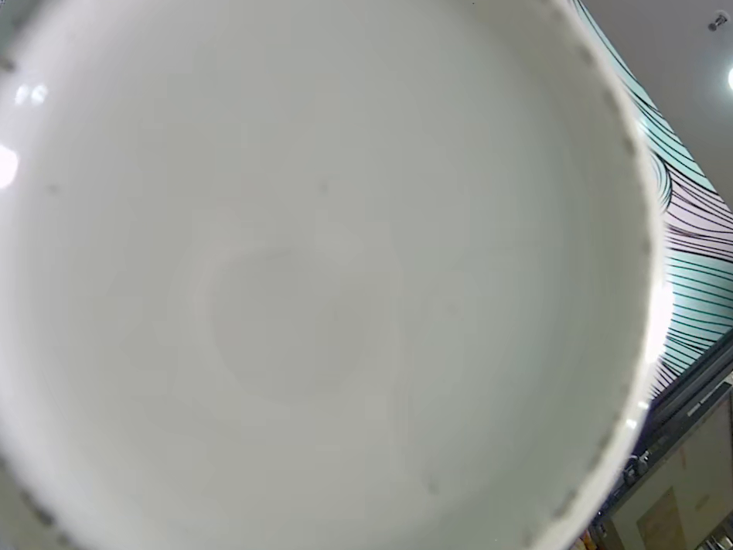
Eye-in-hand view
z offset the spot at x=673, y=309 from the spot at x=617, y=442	75 cm
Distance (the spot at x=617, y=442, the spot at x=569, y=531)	1 cm
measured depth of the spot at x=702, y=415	66 cm
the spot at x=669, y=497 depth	72 cm
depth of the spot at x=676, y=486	72 cm
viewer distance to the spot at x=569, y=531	6 cm
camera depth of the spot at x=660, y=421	80 cm
